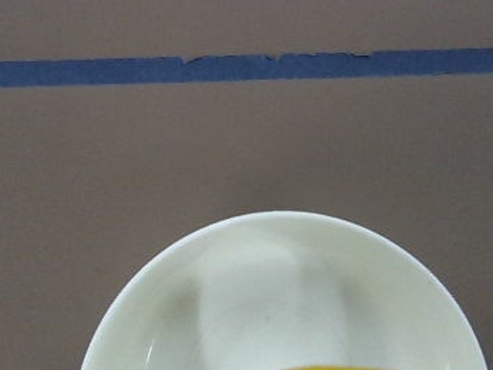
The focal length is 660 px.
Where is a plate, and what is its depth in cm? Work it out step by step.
Pixel: (263, 293)
Edge pixels: (84, 359), (479, 347)
Apparent size = √((479 − 84)² + (359 − 347)²) = 395 px
Real size ≈ 12.0 cm
Distance = focal length × real size / apparent size = 660 × 12.0 / 395 = 20.1 cm
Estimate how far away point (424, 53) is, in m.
0.25
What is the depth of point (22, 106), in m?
0.24
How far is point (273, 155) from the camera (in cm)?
24.0
